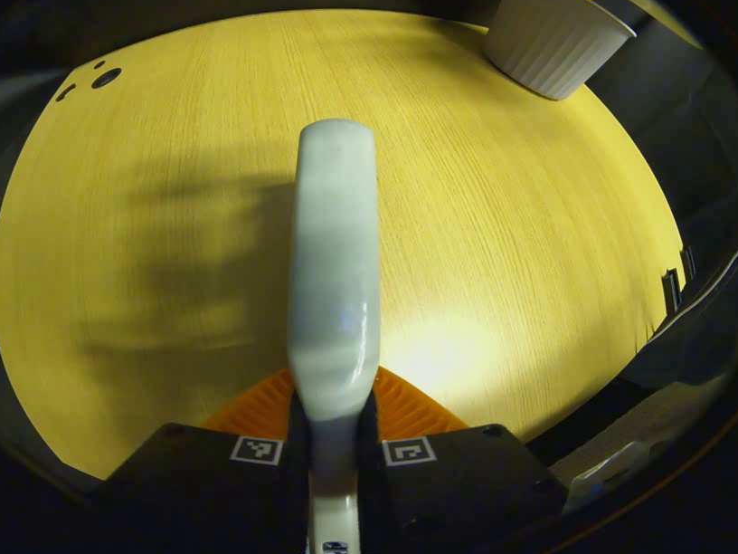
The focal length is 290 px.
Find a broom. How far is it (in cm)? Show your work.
Pixel: (335, 267)
Edge pixels: (288, 337), (380, 337)
Apparent size = 380 - 288 = 92 px
Actual size: about 3.4 cm
Distance from the camera = focal length * actual size / apparent size = 290 * 3.4 / 92 = 10.7 cm
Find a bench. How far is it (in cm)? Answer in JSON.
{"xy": [520, 204], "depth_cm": 21.6}
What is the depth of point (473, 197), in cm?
21.5
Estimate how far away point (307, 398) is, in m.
0.09
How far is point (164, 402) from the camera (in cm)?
14.7
